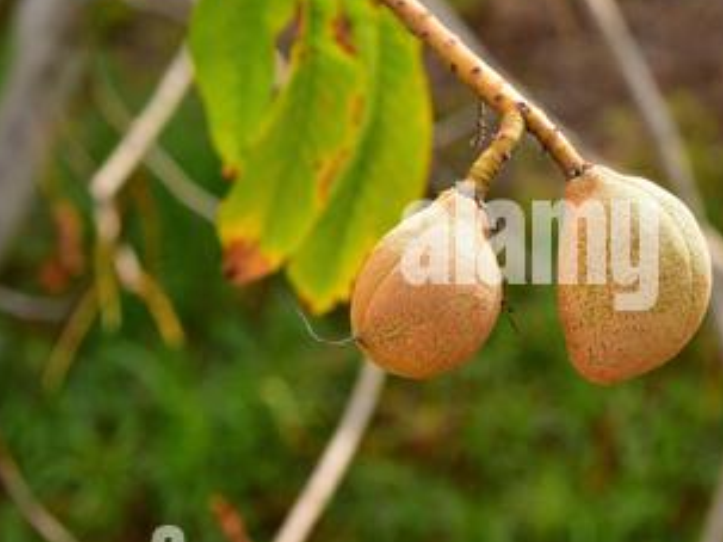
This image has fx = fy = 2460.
width of the tan fruit capsule at (628, 275) = 0.040 meters
the fruit stem at (497, 154) depth estimate = 0.646 meters
true length of the fruit stem at (497, 154) = 0.024 meters
the fruit stem at (497, 154) width across = 0.006 meters
